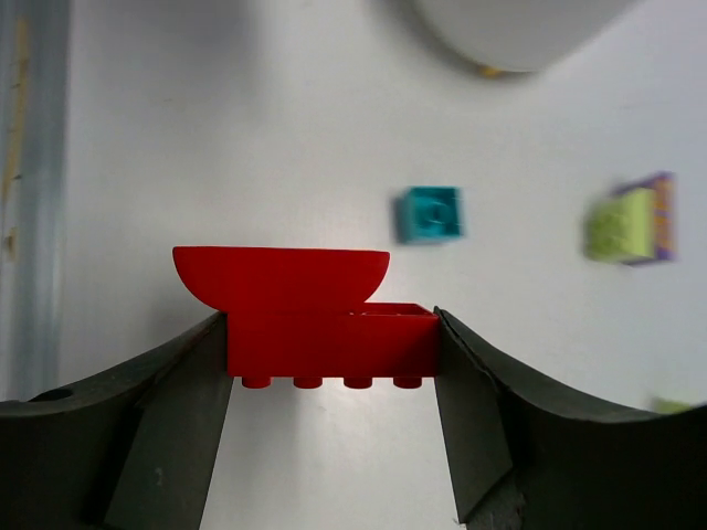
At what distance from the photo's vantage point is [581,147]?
321 mm

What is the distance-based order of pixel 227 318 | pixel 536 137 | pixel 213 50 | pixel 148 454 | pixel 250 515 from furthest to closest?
pixel 536 137 > pixel 213 50 > pixel 250 515 > pixel 227 318 > pixel 148 454

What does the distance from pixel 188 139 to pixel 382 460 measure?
0.718ft

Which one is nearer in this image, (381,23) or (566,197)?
(381,23)

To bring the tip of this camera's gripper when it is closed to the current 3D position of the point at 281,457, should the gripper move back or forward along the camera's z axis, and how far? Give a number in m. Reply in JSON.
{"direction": "forward", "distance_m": 0.090}

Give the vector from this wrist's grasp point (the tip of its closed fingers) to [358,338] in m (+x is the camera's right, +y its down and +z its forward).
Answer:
(0.008, 0.004, -0.019)

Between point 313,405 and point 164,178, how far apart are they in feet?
0.506

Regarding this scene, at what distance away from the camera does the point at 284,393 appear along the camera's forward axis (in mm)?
244

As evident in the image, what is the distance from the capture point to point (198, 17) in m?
0.259

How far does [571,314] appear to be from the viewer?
300 millimetres

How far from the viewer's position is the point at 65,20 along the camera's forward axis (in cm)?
24.1

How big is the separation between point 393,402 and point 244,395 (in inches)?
3.44

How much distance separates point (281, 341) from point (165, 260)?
0.458ft

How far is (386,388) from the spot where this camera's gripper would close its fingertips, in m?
0.125

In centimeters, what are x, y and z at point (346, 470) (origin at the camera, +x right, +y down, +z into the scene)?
(-0.4, 11.5, 24.7)

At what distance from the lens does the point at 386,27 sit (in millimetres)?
291

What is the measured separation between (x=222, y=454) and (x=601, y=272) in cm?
28.0

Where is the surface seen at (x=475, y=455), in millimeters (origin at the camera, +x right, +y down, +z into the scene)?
(27, 41, 96)

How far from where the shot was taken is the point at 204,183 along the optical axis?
24.8 cm

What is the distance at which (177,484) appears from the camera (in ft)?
0.313

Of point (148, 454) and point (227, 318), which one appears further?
point (227, 318)

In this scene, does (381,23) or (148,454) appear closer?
(148,454)

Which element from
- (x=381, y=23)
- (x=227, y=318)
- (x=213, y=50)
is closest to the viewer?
(x=227, y=318)

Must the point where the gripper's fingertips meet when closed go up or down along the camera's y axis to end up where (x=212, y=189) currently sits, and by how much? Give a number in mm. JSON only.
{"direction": "up", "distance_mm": 64}

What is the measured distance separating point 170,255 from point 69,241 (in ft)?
0.168

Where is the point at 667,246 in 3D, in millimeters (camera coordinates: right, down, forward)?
(212, -17, 289)

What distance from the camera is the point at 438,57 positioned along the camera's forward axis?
299mm
